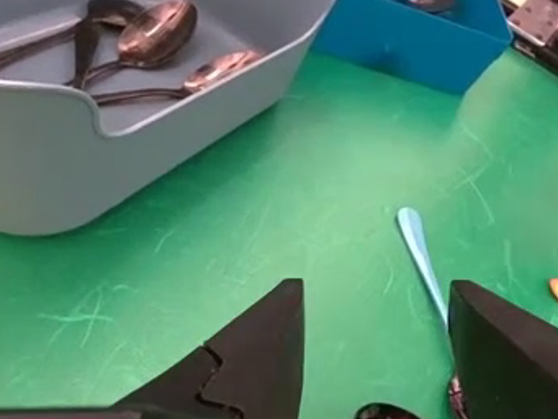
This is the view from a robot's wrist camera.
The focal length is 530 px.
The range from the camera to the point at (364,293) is 31.5 cm.
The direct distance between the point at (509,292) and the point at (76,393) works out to 26.7 cm.
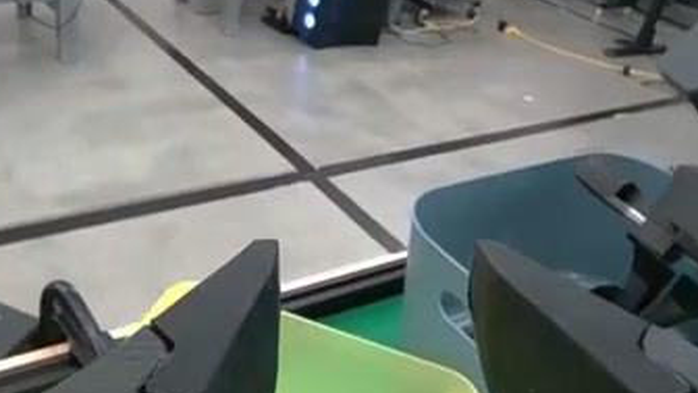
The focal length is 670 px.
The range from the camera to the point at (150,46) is 301.2 cm.
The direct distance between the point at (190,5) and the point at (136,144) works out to 161.4 cm.
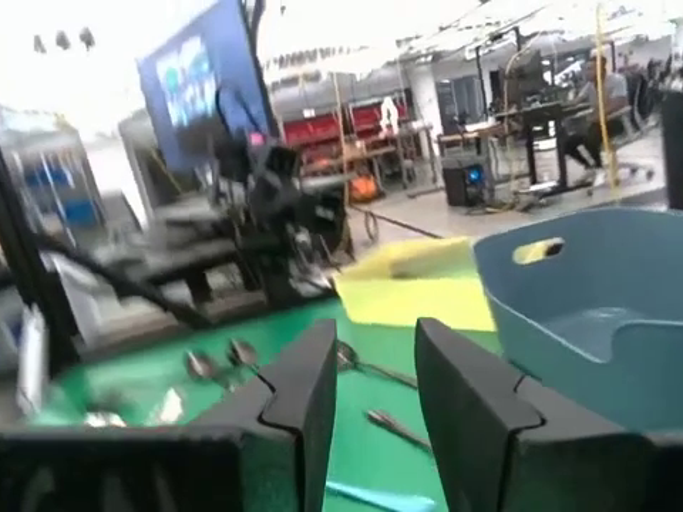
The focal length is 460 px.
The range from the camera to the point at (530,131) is 464.1 cm.
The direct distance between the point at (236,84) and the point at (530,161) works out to 422.4 cm.
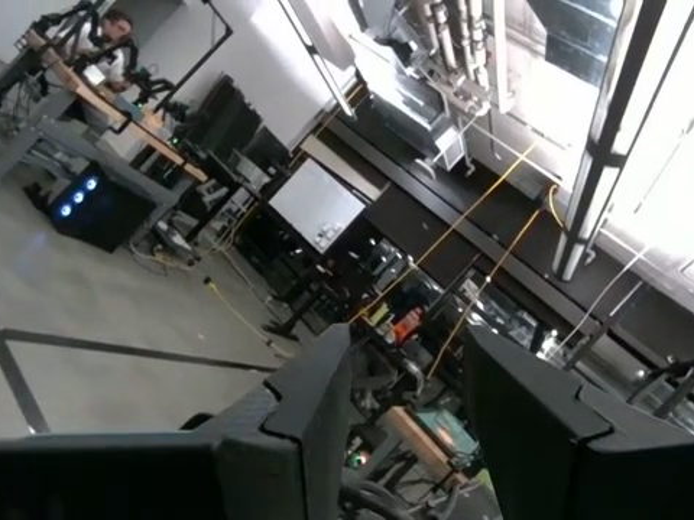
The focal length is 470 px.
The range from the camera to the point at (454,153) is 493.1 cm.
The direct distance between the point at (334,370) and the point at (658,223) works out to 442.9 cm.
